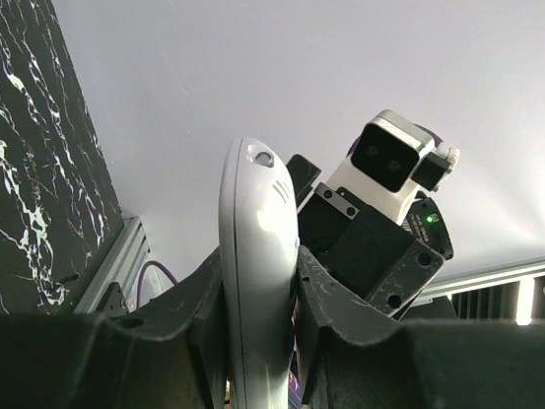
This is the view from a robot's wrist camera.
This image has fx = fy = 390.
Q1. please estimate depth for the spot at pixel (182,62)
No need to be exact. Spell it out.
A1. six hundred forty-nine millimetres

Q2. which of the spot at pixel (524,17) and the spot at pixel (487,249) does the camera see from farther away
A2. the spot at pixel (487,249)

Q3. Distance of the spot at pixel (258,87) from the lens? No need to be exact. Spell it out.
A3. six hundred eighty millimetres

